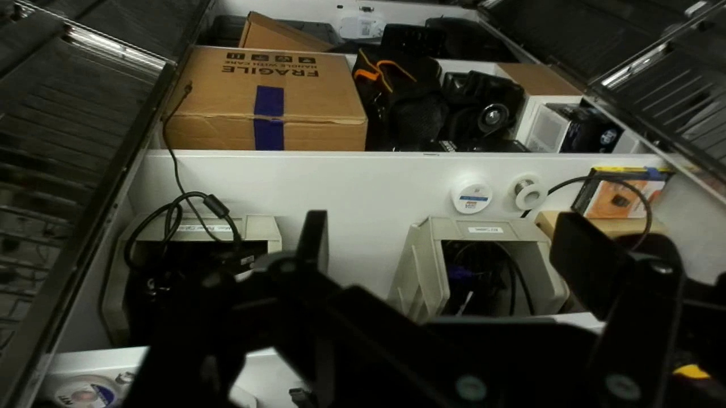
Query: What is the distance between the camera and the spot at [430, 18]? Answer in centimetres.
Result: roughly 136 centimetres
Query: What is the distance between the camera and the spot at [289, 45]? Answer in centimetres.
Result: roughly 101 centimetres
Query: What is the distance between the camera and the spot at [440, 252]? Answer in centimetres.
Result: roughly 62 centimetres
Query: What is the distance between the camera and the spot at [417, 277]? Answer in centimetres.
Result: roughly 67 centimetres
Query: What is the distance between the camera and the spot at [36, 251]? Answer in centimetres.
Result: roughly 36 centimetres
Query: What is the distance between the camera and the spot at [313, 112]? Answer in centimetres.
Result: roughly 72 centimetres
